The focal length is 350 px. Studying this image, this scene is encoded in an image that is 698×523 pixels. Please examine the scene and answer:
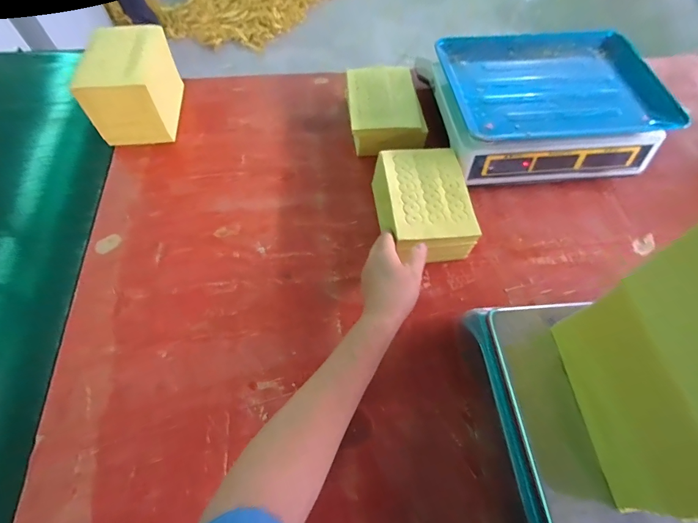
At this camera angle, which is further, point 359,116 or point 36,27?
point 36,27

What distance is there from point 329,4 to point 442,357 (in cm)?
226.7

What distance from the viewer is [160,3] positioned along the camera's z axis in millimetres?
2115

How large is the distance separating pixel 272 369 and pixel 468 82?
514mm

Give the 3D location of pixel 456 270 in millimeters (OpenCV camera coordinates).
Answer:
(156, 15, 515)

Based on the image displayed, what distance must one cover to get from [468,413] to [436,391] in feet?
0.139

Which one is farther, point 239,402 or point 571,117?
point 571,117

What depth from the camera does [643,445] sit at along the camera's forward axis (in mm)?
270

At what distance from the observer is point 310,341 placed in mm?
459

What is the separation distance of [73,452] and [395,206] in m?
0.497

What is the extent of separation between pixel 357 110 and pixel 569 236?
15.37 inches

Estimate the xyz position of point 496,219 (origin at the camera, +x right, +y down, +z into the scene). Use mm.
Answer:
(230, -65, 560)

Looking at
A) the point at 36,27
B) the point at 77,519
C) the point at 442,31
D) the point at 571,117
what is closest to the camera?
the point at 77,519

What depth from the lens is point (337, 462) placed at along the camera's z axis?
38.9 centimetres

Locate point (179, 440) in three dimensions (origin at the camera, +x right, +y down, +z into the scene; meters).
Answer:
(-0.200, 0.211, 0.389)

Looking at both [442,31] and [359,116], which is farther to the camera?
[442,31]

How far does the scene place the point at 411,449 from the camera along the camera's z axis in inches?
15.85

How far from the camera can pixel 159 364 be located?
17.16 inches

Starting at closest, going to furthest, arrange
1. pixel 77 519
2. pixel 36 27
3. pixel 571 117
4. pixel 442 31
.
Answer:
pixel 77 519 < pixel 571 117 < pixel 36 27 < pixel 442 31

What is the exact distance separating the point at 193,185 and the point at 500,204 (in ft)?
1.654

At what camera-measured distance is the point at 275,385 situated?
42.6 cm

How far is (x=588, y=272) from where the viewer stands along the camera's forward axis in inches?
20.53

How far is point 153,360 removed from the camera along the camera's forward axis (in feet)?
1.438
